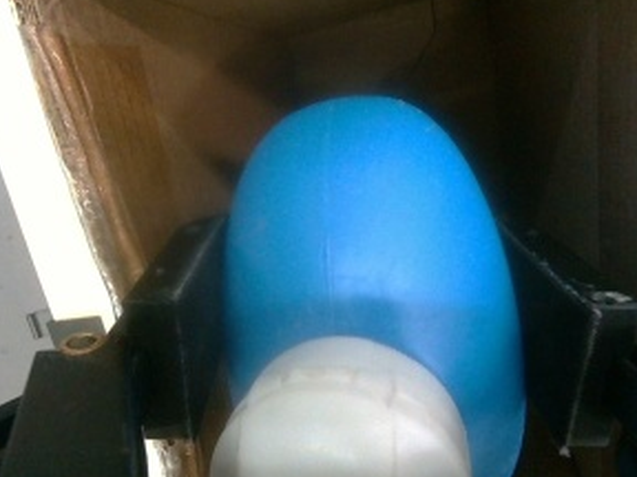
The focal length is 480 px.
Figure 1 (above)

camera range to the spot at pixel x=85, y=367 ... 63 millimetres
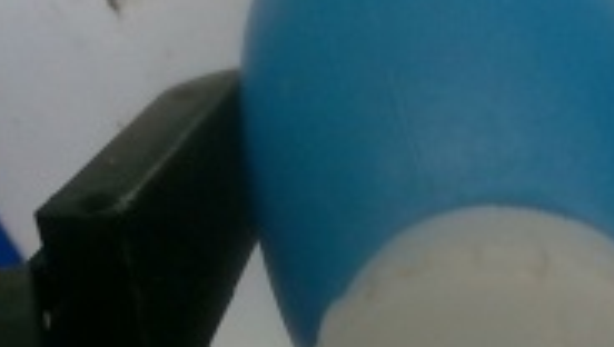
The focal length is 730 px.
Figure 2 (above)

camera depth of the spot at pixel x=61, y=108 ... 273 millimetres
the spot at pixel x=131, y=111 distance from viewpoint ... 265 millimetres
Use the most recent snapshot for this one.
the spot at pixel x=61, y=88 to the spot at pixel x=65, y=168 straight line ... 29 millimetres
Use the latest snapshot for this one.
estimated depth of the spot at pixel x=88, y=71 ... 266 millimetres
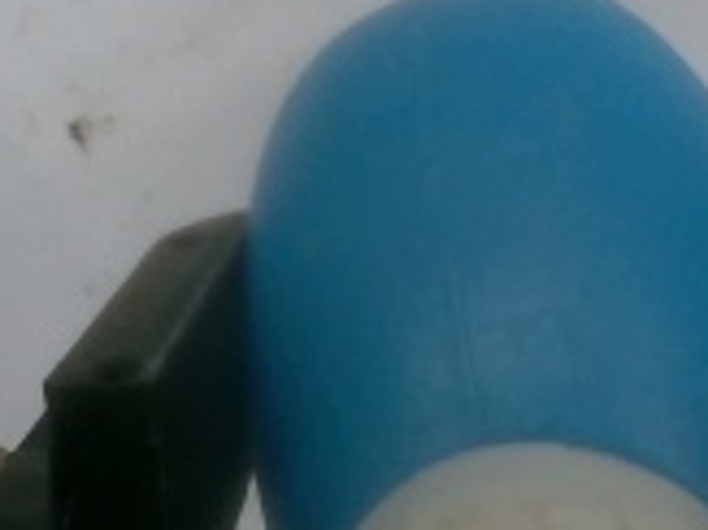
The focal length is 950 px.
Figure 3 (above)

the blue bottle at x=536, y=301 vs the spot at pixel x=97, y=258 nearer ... The blue bottle at x=536, y=301
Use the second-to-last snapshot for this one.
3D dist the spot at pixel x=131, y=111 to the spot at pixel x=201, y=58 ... 32 millimetres
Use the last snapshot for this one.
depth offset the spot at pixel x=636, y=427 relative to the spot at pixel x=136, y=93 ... -178 millimetres
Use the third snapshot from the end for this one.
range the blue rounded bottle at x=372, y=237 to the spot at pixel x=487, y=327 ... 24 millimetres
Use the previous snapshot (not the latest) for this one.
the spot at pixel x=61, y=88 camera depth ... 271 millimetres
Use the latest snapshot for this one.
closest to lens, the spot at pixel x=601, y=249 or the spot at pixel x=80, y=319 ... The spot at pixel x=601, y=249
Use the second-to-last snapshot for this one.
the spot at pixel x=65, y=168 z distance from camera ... 279 millimetres
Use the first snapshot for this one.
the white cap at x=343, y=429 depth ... 56 millimetres
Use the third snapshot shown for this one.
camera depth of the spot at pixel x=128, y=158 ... 254 millimetres
